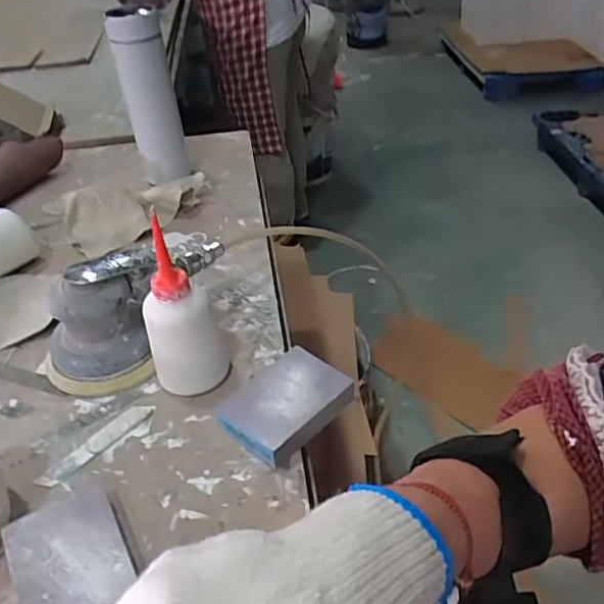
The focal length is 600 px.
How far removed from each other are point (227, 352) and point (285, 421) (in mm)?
113

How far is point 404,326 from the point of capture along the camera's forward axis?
176.1cm

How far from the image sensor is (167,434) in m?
0.51

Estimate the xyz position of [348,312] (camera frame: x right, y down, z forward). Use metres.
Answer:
(0.098, 0.023, 1.249)

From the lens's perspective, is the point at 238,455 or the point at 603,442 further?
the point at 238,455

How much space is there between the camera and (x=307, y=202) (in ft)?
7.27

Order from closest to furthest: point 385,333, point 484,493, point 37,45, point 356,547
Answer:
point 356,547 → point 484,493 → point 37,45 → point 385,333

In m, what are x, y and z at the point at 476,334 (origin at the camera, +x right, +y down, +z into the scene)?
(0.527, 0.097, 1.769)

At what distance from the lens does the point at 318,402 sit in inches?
19.24

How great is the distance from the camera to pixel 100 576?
1.289 feet

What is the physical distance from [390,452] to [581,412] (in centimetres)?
116.4

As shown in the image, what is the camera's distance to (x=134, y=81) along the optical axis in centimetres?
74.9

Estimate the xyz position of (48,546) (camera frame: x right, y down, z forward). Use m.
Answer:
(-0.171, 0.165, 0.413)

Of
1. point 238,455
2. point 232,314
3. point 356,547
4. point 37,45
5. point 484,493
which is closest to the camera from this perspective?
point 356,547

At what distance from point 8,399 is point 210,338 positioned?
0.644ft

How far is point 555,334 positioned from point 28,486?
160.1cm

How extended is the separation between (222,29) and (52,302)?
145.0 cm

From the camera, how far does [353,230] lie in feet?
6.97

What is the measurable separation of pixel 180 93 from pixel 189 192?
64.90 inches

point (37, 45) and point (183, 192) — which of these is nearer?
point (183, 192)

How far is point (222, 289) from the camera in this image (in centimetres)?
66.5

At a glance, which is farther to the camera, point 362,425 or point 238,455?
point 362,425

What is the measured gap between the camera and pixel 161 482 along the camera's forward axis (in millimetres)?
473
